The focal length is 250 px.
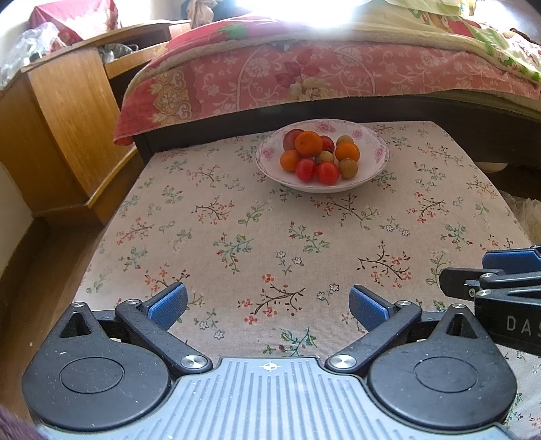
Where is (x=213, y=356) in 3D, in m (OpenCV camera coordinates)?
(-0.048, 0.110, 0.194)

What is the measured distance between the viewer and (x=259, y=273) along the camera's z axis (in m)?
0.249

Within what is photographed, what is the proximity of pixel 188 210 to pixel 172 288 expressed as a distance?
0.227m

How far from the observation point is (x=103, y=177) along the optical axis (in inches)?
29.19

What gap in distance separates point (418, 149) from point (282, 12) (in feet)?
1.131

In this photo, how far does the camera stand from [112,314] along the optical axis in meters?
0.085

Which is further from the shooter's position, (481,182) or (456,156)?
(456,156)

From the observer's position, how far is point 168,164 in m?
0.430

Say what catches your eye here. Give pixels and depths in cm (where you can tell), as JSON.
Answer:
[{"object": "floral-cloth table", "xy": [236, 237], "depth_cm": 28.7}, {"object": "pink floral quilt", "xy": [304, 74], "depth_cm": 38.1}, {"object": "white floral bowl", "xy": [372, 169]}, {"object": "wooden nightstand", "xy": [61, 128]}]

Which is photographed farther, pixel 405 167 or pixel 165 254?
pixel 405 167

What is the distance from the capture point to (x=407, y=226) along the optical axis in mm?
254

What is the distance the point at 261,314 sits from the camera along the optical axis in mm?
217

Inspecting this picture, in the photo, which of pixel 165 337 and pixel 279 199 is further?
pixel 279 199

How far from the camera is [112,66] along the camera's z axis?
68.5cm

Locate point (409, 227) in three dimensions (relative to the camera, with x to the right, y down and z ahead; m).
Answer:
(0.157, -0.001, 0.254)

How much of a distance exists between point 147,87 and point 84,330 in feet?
1.603

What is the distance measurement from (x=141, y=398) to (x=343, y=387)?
0.047m

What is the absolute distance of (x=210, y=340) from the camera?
0.205 metres
